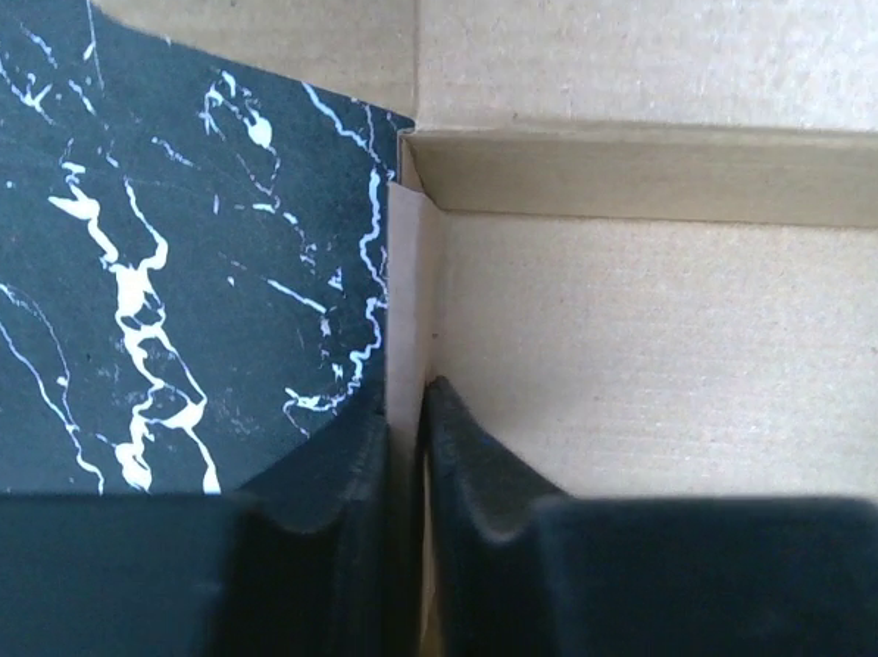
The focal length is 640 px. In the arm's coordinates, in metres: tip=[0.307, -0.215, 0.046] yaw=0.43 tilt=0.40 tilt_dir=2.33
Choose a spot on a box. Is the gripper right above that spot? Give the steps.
Box: pixel (722, 252)
Spot straight below the gripper: (419, 346)
Gap right in the picture ≈ 0.070 m
Gap up in the picture ≈ 0.028 m
Picture right, in the arm's axes = (cos(yaw), sin(yaw)) = (cos(0.43), sin(0.43)) = (0.909, 0.417)
Picture up, in the arm's axes = (-sin(yaw), cos(yaw)) = (-0.417, 0.909)
Move = gap right × picture right + gap up × picture up = 0.070 × (0.909, 0.417) + 0.028 × (-0.417, 0.909) = (0.052, 0.055) m
Target = tip + move = (0.307, -0.215) + (0.052, 0.055) = (0.359, -0.160) m
Distance to move = √(0.052² + 0.055²) = 0.076 m
Lined up (within 0.02 m)? 0.076 ≥ 0.02, so no
